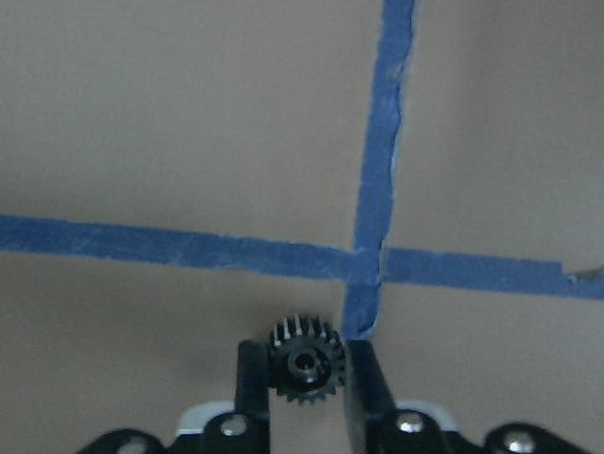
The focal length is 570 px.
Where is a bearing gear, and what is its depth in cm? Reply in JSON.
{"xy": [308, 353], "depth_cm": 15.2}
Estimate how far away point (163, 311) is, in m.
0.16
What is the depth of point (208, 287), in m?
0.16
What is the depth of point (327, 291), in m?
0.16
